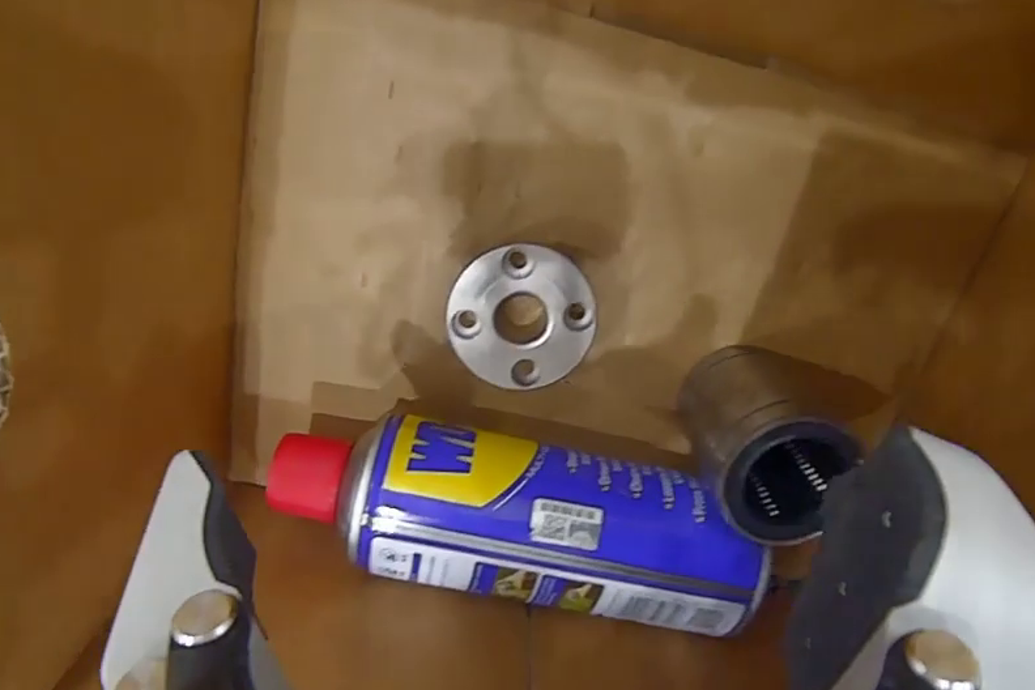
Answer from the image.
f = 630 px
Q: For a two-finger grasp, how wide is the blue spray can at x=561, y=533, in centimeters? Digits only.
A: 6.0
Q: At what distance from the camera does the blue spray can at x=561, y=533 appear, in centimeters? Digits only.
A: 22.8
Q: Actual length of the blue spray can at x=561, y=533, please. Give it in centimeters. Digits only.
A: 19.2
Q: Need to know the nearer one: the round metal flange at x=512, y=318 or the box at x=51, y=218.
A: box
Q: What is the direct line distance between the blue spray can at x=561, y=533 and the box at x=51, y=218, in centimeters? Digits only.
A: 17.2
